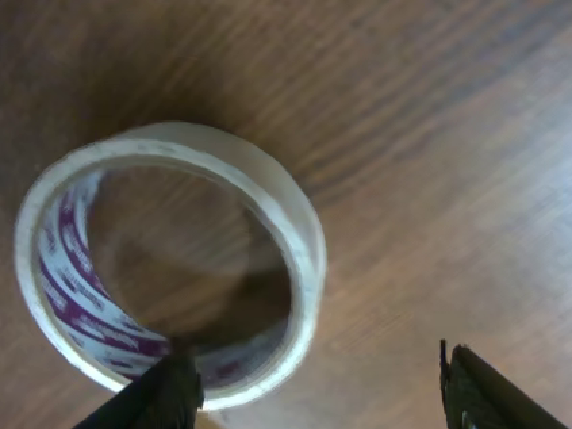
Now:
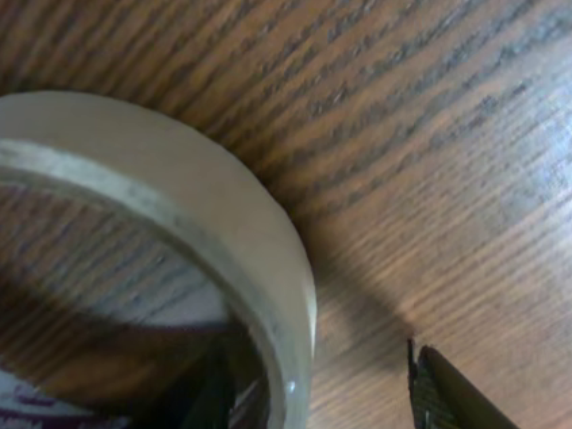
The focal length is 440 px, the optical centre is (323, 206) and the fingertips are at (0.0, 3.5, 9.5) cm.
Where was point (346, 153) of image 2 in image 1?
[344, 163]
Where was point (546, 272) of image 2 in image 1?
[473, 243]
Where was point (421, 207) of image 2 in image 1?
[390, 198]
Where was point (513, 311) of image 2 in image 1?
[454, 271]
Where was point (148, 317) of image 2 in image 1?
[216, 269]
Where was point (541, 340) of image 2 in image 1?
[476, 294]
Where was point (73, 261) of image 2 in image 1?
[172, 227]
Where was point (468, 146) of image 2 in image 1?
[416, 161]
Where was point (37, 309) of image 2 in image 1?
[143, 261]
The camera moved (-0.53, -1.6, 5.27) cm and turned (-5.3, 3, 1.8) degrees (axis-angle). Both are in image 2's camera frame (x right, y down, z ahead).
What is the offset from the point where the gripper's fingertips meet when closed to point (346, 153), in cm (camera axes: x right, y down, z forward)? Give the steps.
In image 1: (344, 163)
Lens distortion: small
Without the rotation = (344, 163) rotated by (5.3, -3, -1.8) degrees = (319, 121)
Shift in y = 121 − 153 = -32 px
Pixels from centre = 121 − 206 = -85 px
Depth = (focal length × move down − pixels from centre × move ahead) ÷ shift = (440 × (-1.6) − (-85) × 5.27) ÷ (-32) = (-704 − (-447.95)) ÷ (-32) = -256.05 ÷ (-32) = 8.0 cm
Right of the camera = (x − centre x) × depth ÷ focal length = (346 − 323) × 8.0 ÷ 440 = 0.4 cm
Down from the camera = (y − centre y) × depth ÷ focal length = (153 − 206) × 8.0 ÷ 440 = -1.0 cm
From the fingertips = (right, down, depth) − fingertips = (0.4, -1.0, 8.0) − (0.0, 3.5, 9.5) = (0.4, -4.5, -1.5) cm
Between the fingers? no
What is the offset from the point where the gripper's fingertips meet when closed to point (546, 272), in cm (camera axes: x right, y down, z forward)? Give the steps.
In image 1: (473, 243)
Lens distortion: small
Without the rotation = (473, 243) rotated by (5.3, -3, -1.8) degrees = (448, 198)
Shift in x = 448 − 546 = -98 px
Pixels from centre = 448 − 323 = 125 px
Depth = (focal length × move right − pixels from centre × move ahead) ÷ shift = (440 × (-0.53) − 125 × 5.27) ÷ (-98) = (-233.2 − 658.75) ÷ (-98) = -891.95 ÷ (-98) = 9.1 cm
Right of the camera = (x − centre x) × depth ÷ focal length = (546 − 323) × 9.1 ÷ 440 = 4.6 cm
Down from the camera = (y − centre y) × depth ÷ focal length = (272 − 206) × 9.1 ÷ 440 = 1.4 cm
From the fingertips = (right, down, depth) − fingertips = (4.6, 1.4, 9.1) − (0.0, 3.5, 9.5) = (4.6, -2.1, -0.4) cm
Between the fingers? no
